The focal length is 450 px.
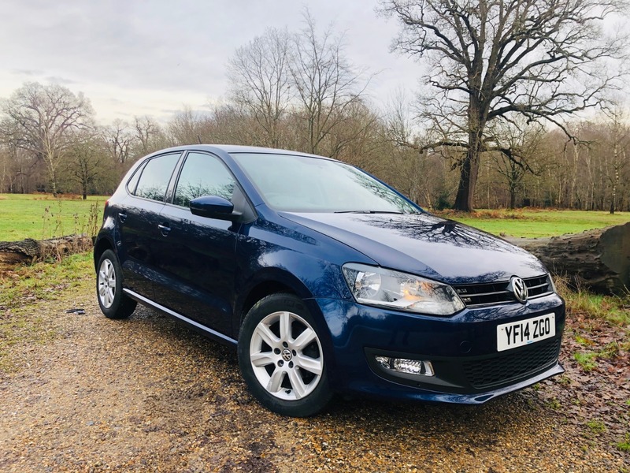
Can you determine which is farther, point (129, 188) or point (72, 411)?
point (129, 188)

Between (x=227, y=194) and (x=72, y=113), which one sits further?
(x=72, y=113)

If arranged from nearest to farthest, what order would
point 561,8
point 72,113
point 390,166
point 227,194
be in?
point 227,194 → point 561,8 → point 390,166 → point 72,113

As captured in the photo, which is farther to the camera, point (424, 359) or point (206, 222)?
point (206, 222)

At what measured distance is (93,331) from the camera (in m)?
4.25

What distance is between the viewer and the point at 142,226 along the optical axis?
12.8 feet

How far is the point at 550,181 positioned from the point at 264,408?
136ft

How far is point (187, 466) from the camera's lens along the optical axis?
84.4 inches

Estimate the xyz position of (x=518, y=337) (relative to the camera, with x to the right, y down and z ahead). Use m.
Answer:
(1.06, 0.53, 2.35)

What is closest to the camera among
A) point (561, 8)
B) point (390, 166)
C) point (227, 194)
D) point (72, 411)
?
point (72, 411)

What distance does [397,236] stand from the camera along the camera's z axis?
2.63m

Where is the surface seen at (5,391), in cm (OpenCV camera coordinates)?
(-204, 102, 297)

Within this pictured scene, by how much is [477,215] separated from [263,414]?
26004 mm

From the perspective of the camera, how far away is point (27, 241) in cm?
766

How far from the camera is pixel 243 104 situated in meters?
29.1

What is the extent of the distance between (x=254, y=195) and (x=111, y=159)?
52358 millimetres

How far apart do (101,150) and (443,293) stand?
52.3 meters

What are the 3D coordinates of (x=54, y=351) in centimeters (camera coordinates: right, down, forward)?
(-215, 95, 372)

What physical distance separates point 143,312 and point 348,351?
331cm

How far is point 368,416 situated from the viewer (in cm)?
266

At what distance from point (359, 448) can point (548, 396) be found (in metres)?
1.57

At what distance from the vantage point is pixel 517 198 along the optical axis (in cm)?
4653

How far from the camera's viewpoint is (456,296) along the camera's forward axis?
2217 mm
